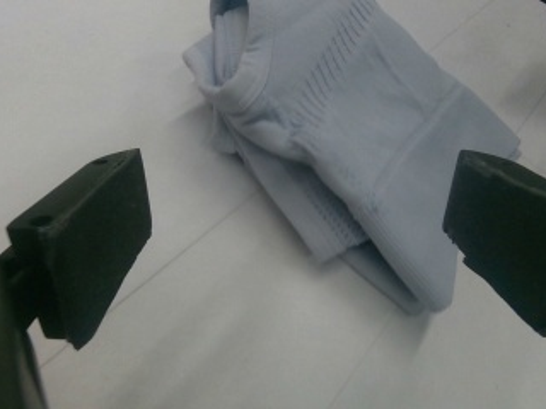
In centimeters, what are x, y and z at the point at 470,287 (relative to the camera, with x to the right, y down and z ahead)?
(10.5, 4.4, 19.6)

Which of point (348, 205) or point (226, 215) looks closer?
point (348, 205)

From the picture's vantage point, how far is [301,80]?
0.579ft

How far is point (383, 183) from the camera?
0.548ft

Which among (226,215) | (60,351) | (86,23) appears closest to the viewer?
(60,351)

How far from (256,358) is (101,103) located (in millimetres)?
160

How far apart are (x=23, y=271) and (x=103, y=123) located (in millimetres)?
155

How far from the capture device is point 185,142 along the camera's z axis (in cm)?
20.6

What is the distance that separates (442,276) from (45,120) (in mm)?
212

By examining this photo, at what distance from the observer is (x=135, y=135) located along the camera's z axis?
0.201 m

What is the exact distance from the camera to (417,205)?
0.579ft

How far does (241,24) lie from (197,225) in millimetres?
102

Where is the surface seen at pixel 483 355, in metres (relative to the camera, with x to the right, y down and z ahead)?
(0.102, 0.073, 0.178)

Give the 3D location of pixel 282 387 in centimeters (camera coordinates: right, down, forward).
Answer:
(0.4, 7.6, 15.2)

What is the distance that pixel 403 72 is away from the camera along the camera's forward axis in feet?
0.681

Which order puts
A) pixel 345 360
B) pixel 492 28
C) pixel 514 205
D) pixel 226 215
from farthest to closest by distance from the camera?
pixel 492 28, pixel 226 215, pixel 345 360, pixel 514 205

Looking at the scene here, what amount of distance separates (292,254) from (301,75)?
0.285 feet

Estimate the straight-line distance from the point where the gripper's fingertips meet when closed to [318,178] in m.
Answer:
0.072

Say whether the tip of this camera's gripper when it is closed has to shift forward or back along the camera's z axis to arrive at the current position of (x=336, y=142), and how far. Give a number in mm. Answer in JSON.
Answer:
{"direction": "forward", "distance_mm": 58}

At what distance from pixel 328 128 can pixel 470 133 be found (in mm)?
114

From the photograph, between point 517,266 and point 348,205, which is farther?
point 348,205

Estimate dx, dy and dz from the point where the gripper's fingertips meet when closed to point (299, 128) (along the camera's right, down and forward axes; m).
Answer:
(0.007, -0.029, 0.057)

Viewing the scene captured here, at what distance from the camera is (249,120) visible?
16.3 cm

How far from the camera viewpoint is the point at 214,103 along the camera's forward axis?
0.166 m

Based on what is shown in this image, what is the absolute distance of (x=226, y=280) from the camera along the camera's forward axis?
0.559 feet

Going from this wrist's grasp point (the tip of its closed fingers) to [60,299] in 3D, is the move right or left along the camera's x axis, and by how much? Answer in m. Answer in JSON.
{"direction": "left", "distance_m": 0.044}

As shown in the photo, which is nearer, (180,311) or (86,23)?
(180,311)
